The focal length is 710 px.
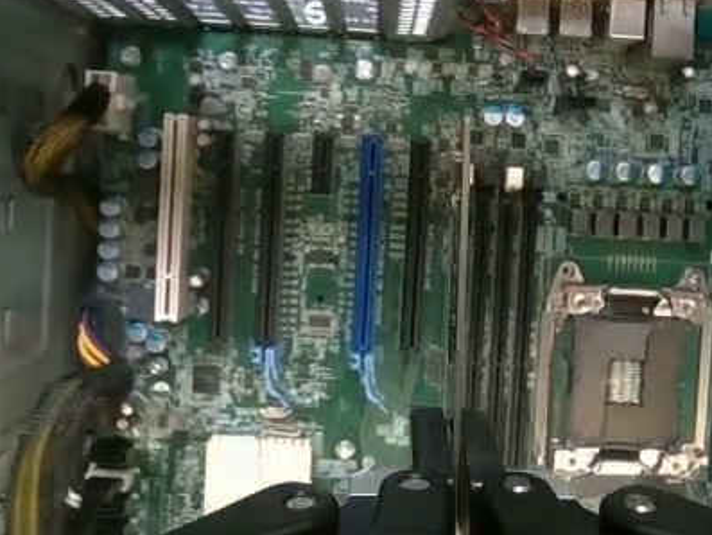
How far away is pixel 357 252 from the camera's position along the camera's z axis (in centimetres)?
29.7

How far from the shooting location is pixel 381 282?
12.14 inches

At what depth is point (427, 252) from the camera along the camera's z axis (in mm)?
305

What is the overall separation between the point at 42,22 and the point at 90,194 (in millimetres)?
74

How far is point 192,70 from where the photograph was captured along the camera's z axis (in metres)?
0.302

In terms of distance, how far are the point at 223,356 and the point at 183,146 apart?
3.61 inches

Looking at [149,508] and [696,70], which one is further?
[149,508]

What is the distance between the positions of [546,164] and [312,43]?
11.4 cm

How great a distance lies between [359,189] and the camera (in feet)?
0.973

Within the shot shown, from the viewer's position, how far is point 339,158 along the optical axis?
11.98 inches

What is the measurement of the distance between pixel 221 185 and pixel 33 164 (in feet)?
0.257

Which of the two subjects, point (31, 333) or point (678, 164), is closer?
point (31, 333)

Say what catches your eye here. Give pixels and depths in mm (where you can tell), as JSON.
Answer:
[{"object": "CPU socket", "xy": [623, 376], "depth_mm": 308}, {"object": "ram", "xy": [467, 295]}]

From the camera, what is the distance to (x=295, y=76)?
0.989ft

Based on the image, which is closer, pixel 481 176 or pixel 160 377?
pixel 481 176

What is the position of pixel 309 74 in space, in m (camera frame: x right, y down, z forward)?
(-0.020, -0.083, 0.301)

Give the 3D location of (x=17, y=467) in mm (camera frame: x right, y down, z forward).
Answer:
(-107, 63, 233)

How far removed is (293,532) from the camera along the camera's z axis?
0.097 meters
